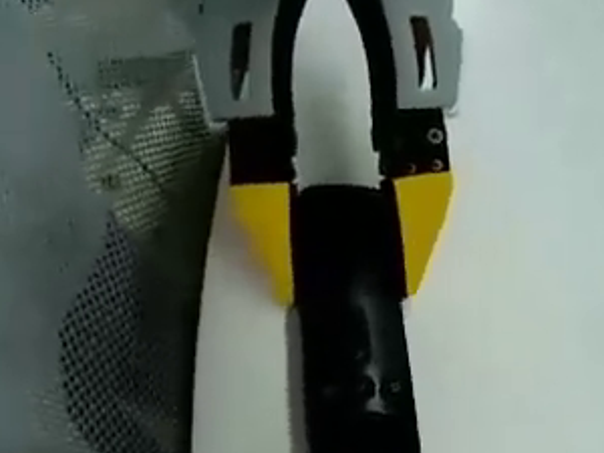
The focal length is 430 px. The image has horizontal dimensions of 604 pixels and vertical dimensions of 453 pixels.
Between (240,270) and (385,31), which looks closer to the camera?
(385,31)

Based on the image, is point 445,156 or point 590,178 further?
point 590,178

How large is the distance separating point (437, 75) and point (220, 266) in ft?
0.372

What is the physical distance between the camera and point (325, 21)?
27.8 cm

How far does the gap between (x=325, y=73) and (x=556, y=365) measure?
20.0 cm

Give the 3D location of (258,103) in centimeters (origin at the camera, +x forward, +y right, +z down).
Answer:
(13.5, -1.5, -4.0)

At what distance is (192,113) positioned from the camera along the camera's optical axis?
8.57 inches

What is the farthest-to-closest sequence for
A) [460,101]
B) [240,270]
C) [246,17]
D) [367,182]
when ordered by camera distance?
[460,101] > [367,182] > [240,270] > [246,17]

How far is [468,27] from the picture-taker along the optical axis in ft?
0.895

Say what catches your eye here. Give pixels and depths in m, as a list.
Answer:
- remote (357, 359): 0.137 m

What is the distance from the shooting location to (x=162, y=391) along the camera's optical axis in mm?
157

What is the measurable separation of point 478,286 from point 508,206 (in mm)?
48

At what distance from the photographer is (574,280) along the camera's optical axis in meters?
0.160

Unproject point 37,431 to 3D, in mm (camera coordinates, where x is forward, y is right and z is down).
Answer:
(111, -93, 64)

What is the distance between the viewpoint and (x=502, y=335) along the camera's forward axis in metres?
0.151

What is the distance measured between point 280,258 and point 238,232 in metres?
0.041

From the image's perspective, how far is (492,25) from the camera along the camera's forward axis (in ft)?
0.902

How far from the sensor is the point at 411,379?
139mm
